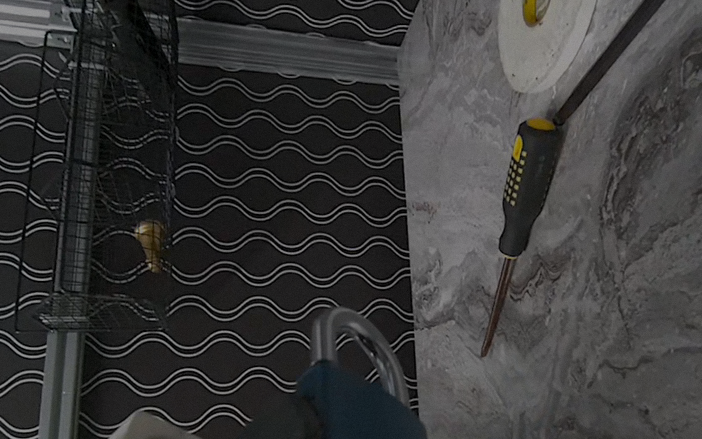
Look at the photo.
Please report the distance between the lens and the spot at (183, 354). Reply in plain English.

From the lens, the spot at (183, 354) is about 65.8 cm away.

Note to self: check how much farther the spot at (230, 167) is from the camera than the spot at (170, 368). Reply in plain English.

The spot at (230, 167) sits deeper in the scene than the spot at (170, 368), by 10.8 cm.

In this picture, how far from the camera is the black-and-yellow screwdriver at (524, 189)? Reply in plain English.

Looking through the camera, the black-and-yellow screwdriver at (524, 189) is about 36.9 cm away.

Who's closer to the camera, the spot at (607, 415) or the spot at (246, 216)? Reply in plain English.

Looking at the spot at (607, 415) and the spot at (246, 216), what sits nearer the lens is the spot at (607, 415).

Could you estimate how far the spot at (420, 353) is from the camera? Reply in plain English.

The z-distance from the camera to the spot at (420, 353) is 62.4 cm.

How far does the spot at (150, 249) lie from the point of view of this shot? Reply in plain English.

From the viewpoint of this photo, the spot at (150, 249) is 55.8 cm away.

